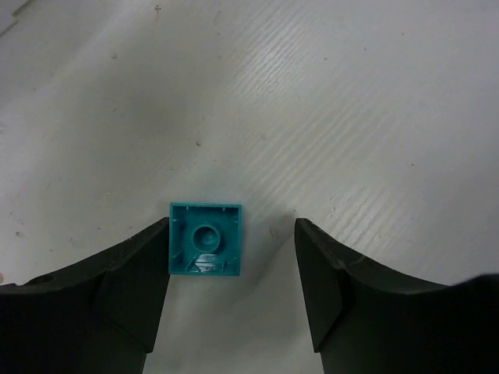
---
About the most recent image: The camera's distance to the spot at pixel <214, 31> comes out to 6.3 inches.
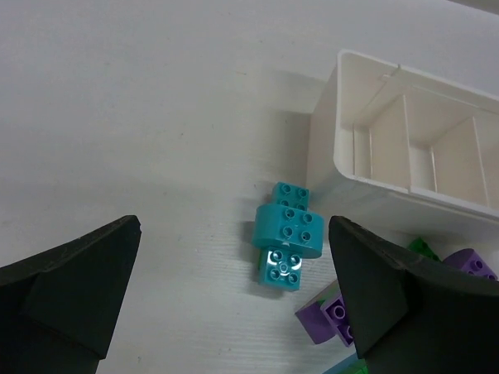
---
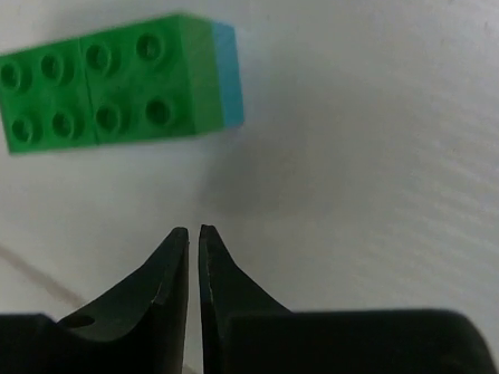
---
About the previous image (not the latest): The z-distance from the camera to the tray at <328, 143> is 11.1 inches.
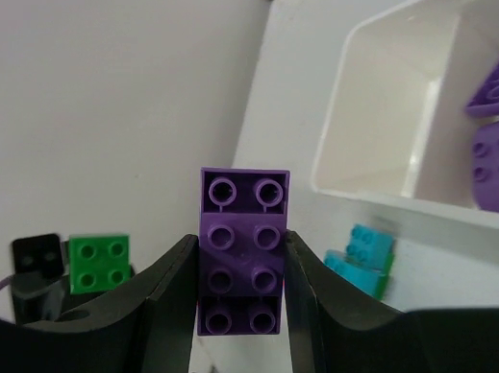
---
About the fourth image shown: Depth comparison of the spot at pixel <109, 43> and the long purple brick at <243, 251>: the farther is the spot at pixel <109, 43>.
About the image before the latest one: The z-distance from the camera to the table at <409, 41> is 5.0 inches.
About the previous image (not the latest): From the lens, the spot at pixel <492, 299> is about 5.4 inches away.
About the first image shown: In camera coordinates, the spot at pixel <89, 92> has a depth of 6.2 inches.
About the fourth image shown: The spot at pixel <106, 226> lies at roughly 29.1 inches from the camera.
